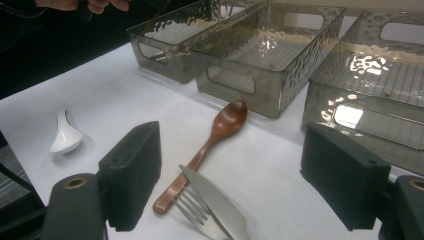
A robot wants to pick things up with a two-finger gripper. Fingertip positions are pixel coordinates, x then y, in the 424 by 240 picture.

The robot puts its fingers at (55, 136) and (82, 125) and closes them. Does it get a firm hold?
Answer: Yes

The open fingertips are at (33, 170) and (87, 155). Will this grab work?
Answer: No

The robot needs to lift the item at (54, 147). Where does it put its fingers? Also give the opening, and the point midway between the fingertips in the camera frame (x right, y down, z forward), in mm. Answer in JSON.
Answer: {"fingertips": [[53, 135], [85, 126]], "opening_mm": 48, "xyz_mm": [-218, 17, 333]}

